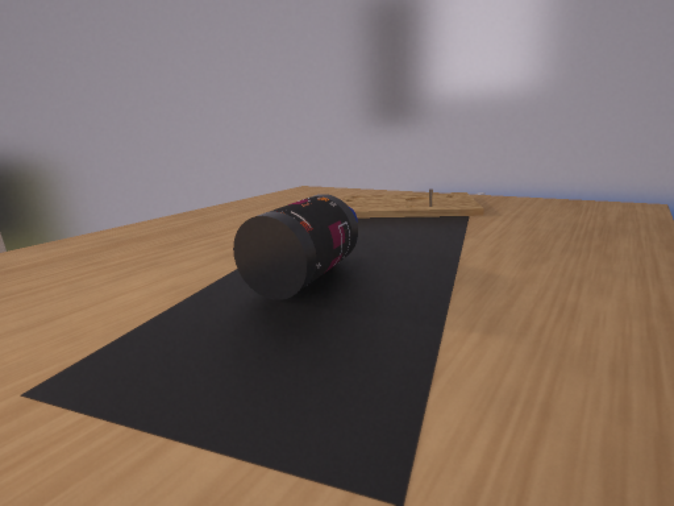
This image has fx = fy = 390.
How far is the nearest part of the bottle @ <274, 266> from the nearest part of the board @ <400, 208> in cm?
15.0
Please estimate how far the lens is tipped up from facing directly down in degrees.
72
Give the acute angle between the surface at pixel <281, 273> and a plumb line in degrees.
0
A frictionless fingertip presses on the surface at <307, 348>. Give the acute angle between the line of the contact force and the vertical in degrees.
0
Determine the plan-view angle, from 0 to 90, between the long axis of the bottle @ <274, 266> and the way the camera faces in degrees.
27
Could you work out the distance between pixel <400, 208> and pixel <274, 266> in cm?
31.0
